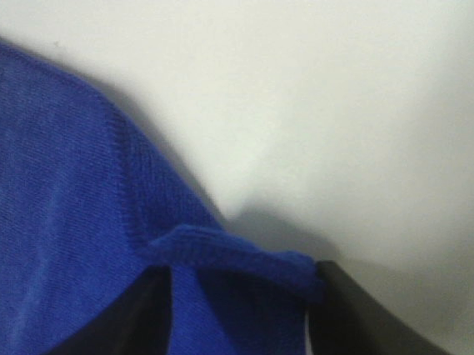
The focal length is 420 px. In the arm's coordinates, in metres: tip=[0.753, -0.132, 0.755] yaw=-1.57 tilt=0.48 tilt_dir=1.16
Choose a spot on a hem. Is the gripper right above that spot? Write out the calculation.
Hem: pixel (234, 259)
Going straight down, the gripper lands at: (249, 287)
Gap right in the picture ≈ 0.000 m
Gap up in the picture ≈ 0.012 m
Picture right, in the arm's axes = (cos(yaw), sin(yaw)) = (cos(-1.57), sin(-1.57)) = (0.001, -1.000)
Picture up, in the arm's axes = (-sin(yaw), cos(yaw)) = (1.000, 0.001)
Move = gap right * picture right + gap up * picture up = 0.000 * (0.001, -1.000) + 0.012 * (1.000, 0.001) = (0.012, 0.000) m
Target = tip + move = (0.753, -0.132) + (0.012, 0.000) = (0.765, -0.132) m
Distance to move = sqrt(0.012^2 + 0.000^2) = 0.012 m
Lined up (within 0.02 m)? 0.012 < 0.02, so yes
